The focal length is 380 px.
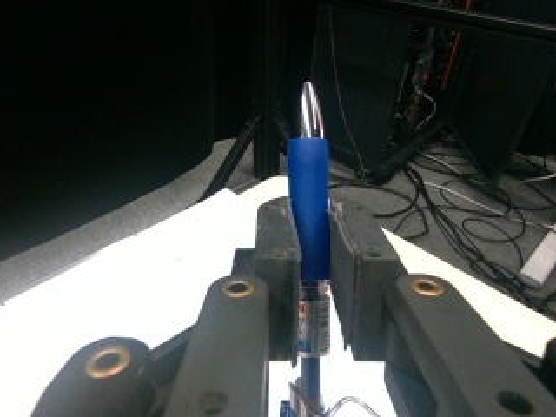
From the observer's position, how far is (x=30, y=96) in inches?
35.81

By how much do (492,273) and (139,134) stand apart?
1.18 meters

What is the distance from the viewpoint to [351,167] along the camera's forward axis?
1531 millimetres

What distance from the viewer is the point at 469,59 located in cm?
158.6

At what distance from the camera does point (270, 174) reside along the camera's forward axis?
1.48 metres

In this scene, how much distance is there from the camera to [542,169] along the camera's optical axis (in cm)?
162.3

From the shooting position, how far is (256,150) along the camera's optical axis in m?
1.43

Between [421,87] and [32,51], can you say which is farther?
[421,87]

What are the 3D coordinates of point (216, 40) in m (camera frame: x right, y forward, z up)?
(-0.210, 1.278, 0.570)

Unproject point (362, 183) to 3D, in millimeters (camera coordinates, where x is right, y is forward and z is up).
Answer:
(338, 1523, 101)

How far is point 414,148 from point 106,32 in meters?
1.20

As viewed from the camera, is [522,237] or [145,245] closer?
[145,245]

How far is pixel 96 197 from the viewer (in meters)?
1.15

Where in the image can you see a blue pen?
(308,197)

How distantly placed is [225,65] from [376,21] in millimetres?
527

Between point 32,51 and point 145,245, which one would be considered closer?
point 145,245

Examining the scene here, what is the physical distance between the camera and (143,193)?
1.26 m

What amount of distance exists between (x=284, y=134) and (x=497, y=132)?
750 millimetres
